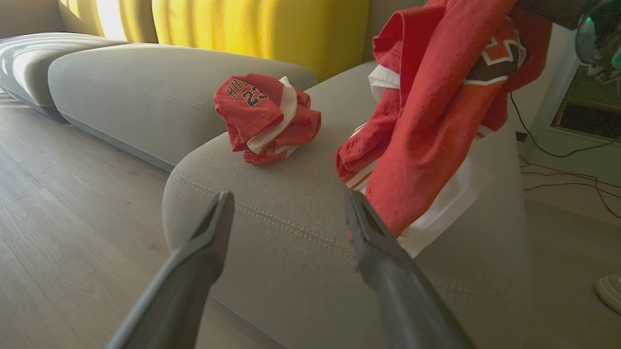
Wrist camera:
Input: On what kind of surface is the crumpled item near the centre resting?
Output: A grey upholstered seat
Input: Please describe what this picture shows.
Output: A gripper is positioned over a grey sofa seat on which a crumpled red garment lies, while another red and white garment is held up on the right.
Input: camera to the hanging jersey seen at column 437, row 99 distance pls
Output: 8.0in
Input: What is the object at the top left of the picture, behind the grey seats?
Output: A yellow cushion or backrest
